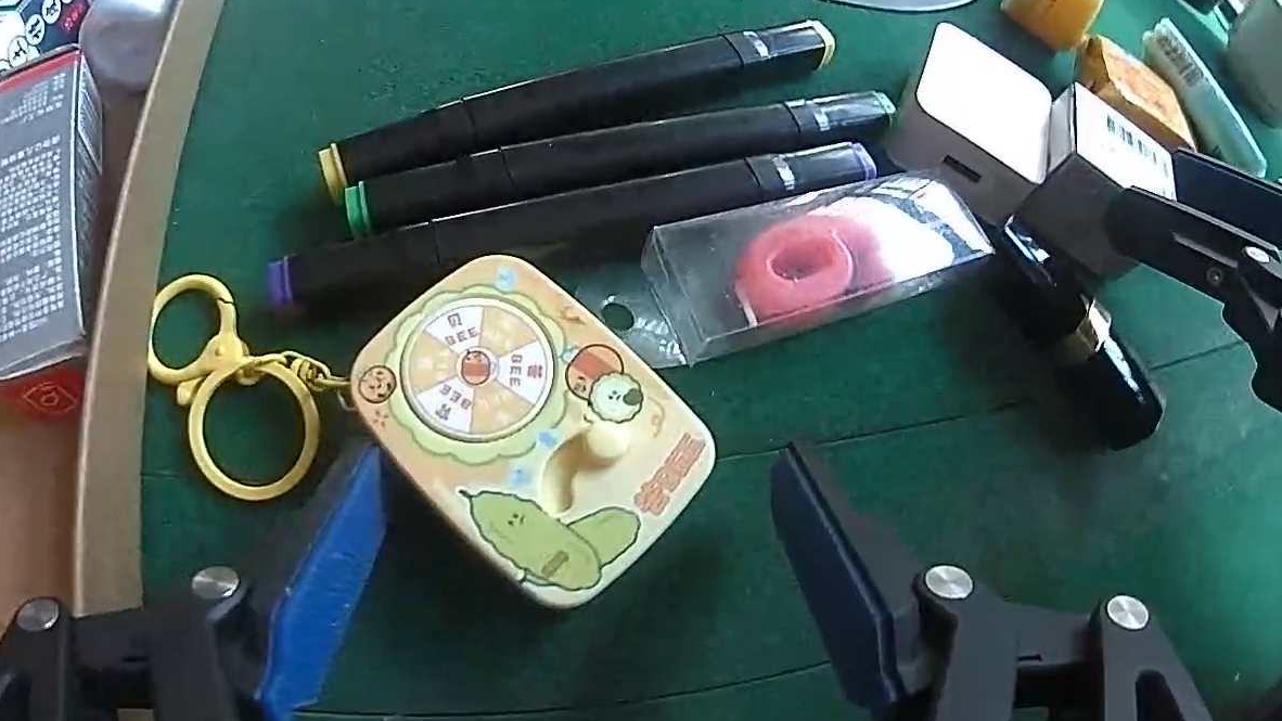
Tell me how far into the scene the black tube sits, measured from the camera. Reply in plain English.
Maybe 13.6 centimeters.

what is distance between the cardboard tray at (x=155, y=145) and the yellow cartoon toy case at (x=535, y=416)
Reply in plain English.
Straight line: 10.7 centimeters.

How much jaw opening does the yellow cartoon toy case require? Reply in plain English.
Roughly 6.2 centimeters.

